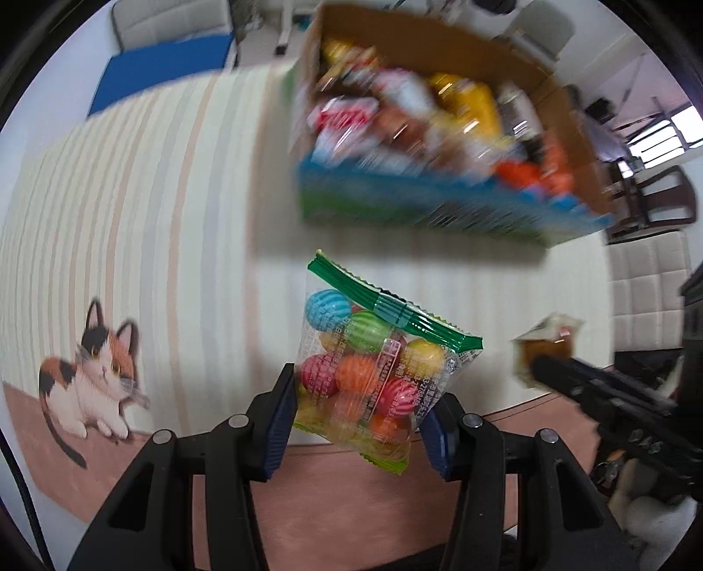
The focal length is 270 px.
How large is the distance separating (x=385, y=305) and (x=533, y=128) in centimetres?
35.0

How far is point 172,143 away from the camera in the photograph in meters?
0.240

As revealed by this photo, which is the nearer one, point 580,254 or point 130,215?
point 130,215

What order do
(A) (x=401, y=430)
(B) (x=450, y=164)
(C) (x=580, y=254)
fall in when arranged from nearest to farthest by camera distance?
(A) (x=401, y=430), (B) (x=450, y=164), (C) (x=580, y=254)

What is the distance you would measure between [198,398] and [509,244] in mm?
388

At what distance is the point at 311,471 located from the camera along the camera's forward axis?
24.9 centimetres

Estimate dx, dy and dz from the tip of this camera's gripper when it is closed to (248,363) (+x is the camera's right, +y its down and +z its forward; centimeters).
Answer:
(-9.9, 2.9, 10.5)

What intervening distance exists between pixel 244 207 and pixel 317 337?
0.201 meters

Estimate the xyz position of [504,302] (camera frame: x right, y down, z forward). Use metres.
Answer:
(0.172, 0.007, 0.275)

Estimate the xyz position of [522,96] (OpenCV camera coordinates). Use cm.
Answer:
(23.9, -28.3, 24.5)

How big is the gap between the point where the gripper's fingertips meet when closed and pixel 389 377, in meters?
0.037

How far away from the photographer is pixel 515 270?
0.280 meters

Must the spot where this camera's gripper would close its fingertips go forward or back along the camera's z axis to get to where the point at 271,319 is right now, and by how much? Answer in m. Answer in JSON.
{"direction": "forward", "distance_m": 0.110}

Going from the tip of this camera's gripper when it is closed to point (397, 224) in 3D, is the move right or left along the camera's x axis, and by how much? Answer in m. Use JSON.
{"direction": "right", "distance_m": 0.043}

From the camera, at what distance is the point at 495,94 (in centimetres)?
26.1

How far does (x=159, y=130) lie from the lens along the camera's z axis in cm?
23.6

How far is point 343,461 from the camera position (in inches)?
9.99

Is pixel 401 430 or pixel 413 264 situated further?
pixel 413 264

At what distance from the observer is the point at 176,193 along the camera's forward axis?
0.784 ft

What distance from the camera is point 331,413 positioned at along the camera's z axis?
0.106m

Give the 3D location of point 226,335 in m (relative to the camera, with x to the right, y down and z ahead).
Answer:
(-0.121, 0.038, 0.236)

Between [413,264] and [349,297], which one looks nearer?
[349,297]

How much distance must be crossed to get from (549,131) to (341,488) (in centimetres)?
54.2

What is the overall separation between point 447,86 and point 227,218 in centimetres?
31.6

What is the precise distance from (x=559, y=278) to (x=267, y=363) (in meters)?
0.386

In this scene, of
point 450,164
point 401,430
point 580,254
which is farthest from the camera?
point 580,254

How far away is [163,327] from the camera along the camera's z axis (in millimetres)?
232
